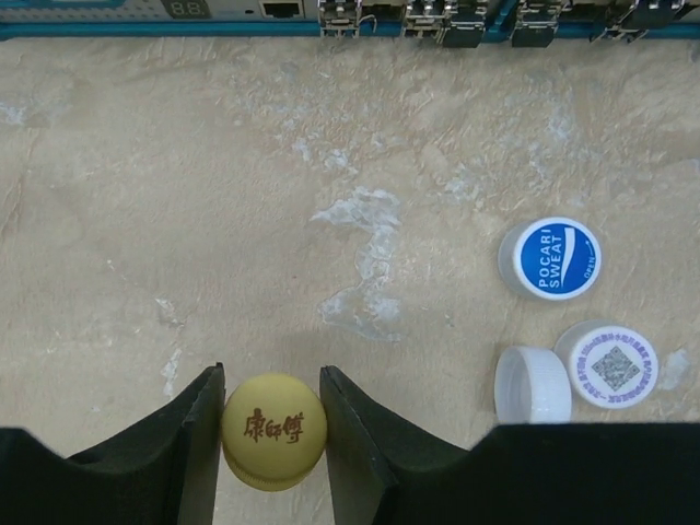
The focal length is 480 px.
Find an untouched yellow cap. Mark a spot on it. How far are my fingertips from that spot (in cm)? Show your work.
Where the fingertips would meet: pixel (272, 385), depth ≈ 14.6 cm
Untouched yellow cap: pixel (272, 427), depth ≈ 11.6 cm
Ahead = object depth - fingertip depth = 11.6 - 14.6 = -3.0 cm
Right of the fingertips ≈ 0.1 cm
Down from the fingertips ≈ 0.3 cm
Total distance = √(ahead² + right² + down²) = √((-3.0)² + 0.1² + 0.3²) = 3.0 cm
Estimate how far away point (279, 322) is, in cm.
18.7
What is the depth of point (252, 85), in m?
0.190
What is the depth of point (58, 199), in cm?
19.9
